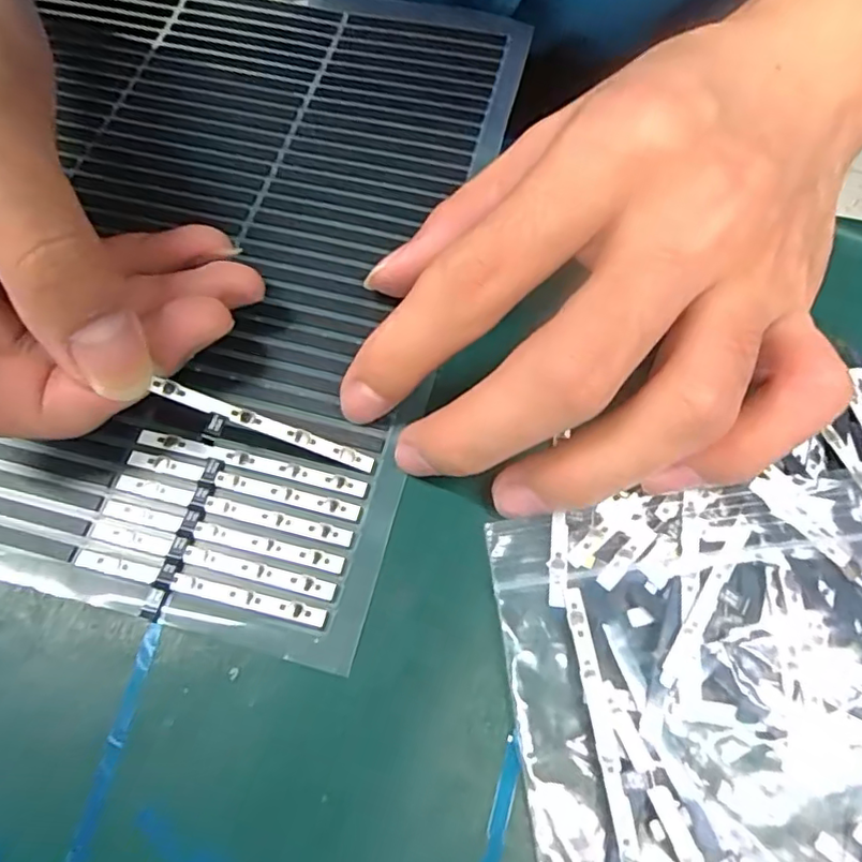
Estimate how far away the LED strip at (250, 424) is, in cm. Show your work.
Endpoints: (152, 384), (373, 467)
Physical size ≈ 5.8 cm
Apparent size = √((373 − 152)² + (467 − 384)²) = 236 px
Focal length ≈ 610 px
Distance = focal length × physical size / apparent size = 610 × 5.8 / 236 = 15.0 cm
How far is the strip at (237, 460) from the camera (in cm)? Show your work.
Endpoints: (139, 435), (367, 490)
Physical size ≈ 6.0 cm
Apparent size = √((367 − 139)² + (490 − 435)²) = 235 px
Distance = focal length × physical size / apparent size = 610 × 6.0 / 235 = 15.6 cm
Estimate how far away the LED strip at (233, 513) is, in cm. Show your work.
Endpoints: (117, 482), (351, 539)
Physical size ≈ 5.9 cm
Apparent size = √((351 − 117)² + (539 − 482)²) = 241 px
Distance = focal length × physical size / apparent size = 610 × 5.9 / 241 = 14.9 cm
